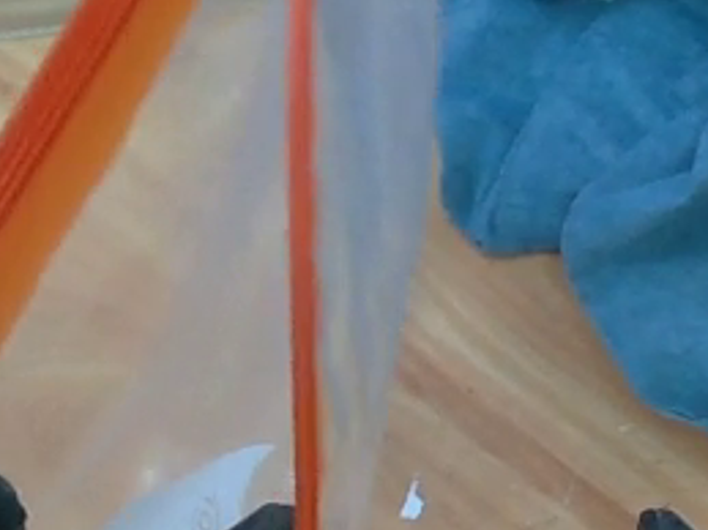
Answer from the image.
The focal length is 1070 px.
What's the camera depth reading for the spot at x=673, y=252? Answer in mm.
347 millimetres
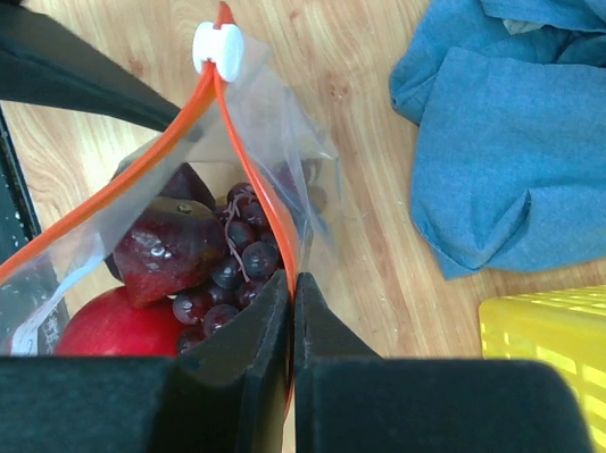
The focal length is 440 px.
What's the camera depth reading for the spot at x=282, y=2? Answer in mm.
377 millimetres
